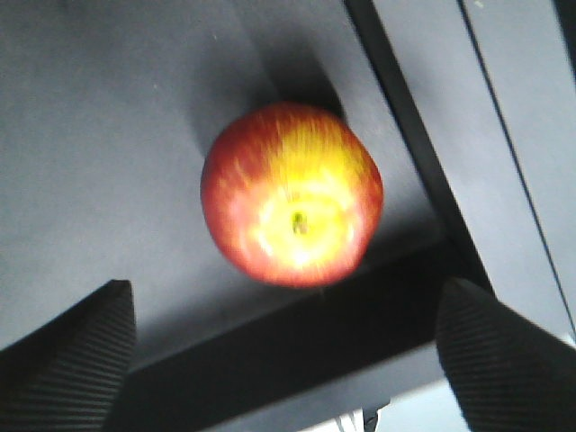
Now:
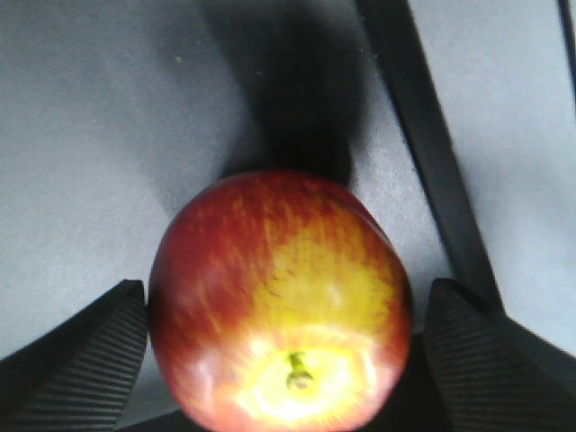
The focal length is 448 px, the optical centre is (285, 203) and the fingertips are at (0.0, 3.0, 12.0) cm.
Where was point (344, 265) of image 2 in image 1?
[327, 146]
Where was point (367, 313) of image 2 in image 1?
[344, 176]
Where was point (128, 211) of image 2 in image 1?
[177, 150]
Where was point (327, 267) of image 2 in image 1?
[316, 147]
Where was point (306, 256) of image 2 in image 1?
[302, 140]
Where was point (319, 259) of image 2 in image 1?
[311, 142]
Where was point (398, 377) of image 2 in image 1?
[368, 229]
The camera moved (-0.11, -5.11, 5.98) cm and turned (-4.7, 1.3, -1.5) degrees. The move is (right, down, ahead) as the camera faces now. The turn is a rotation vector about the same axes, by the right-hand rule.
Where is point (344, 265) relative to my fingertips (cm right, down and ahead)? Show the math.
In image 1: (327, 146)
Lens distortion: small
Corrected for the turn = (327, 146) rotated by (4.7, -1.3, 1.5) degrees = (319, 109)
Parallax in y = 109 − 265 = -156 px
Pixels from centre = 109 − 203 = -94 px
Depth = (focal length × move down − pixels from centre × move ahead) ÷ parallax = (448 × (-5.11) − (-94) × 5.98) ÷ (-156) = (-2289.28 − (-562.12)) ÷ (-156) = -1727.16 ÷ (-156) = 11.1 cm
Right of the camera = (x − centre x) × depth ÷ focal length = (344 − 285) × 11.1 ÷ 448 = 1.5 cm
Down from the camera = (y − centre y) × depth ÷ focal length = (265 − 203) × 11.1 ÷ 448 = 1.5 cm
Offset = (right, down, depth) − fingertips = (1.5, 1.5, 11.1) − (0.0, 3.0, 12.0) = (1.5, -1.5, -0.9) cm
Between the fingers? maybe
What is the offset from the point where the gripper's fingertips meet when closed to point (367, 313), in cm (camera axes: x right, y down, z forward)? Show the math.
In image 1: (344, 176)
Lens distortion: small
Corrected for the turn = (344, 176) rotated by (4.7, -1.3, 1.5) degrees = (335, 140)
Parallax in y = 140 − 313 = -173 px
Pixels from centre = 140 − 203 = -63 px
Depth = (focal length × move down − pixels from centre × move ahead) ÷ parallax = (448 × (-5.11) − (-63) × 5.98) ÷ (-173) = (-2289.28 − (-376.74)) ÷ (-173) = -1912.54 ÷ (-173) = 11.1 cm
Right of the camera = (x − centre x) × depth ÷ focal length = (367 − 285) × 11.1 ÷ 448 = 2.0 cm
Down from the camera = (y − centre y) × depth ÷ focal length = (313 − 203) × 11.1 ÷ 448 = 2.7 cm
Offset = (right, down, depth) − fingertips = (2.0, 2.7, 11.1) − (0.0, 3.0, 12.0) = (2.0, -0.3, -0.9) cm
Between the fingers? yes
